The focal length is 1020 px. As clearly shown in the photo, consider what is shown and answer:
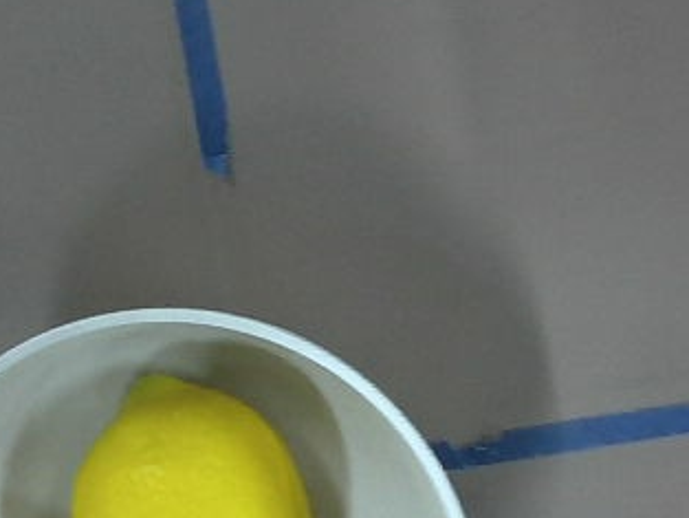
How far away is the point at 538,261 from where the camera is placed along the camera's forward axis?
304 mm

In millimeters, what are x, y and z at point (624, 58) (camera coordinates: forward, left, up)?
(296, -81, 58)

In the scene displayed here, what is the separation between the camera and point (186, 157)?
0.31 metres

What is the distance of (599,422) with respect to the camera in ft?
1.02

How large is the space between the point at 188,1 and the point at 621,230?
14.4 cm

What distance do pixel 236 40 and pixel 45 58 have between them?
0.06 meters

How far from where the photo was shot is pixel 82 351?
26.3 cm

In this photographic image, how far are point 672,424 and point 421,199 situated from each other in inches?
4.00

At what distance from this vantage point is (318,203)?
12.04 inches

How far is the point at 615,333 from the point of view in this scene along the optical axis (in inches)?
12.05

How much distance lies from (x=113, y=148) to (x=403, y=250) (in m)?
0.09

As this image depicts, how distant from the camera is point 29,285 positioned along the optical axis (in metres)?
0.31

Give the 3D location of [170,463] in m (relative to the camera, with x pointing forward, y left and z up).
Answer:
(0.266, 0.045, -0.053)

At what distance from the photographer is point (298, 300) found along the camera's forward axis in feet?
1.02

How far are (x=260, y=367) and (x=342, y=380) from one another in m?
0.07

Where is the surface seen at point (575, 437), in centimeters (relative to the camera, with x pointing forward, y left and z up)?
(31.1, -7.0, -5.4)

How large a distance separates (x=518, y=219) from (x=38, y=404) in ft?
0.48

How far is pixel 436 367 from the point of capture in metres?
0.31
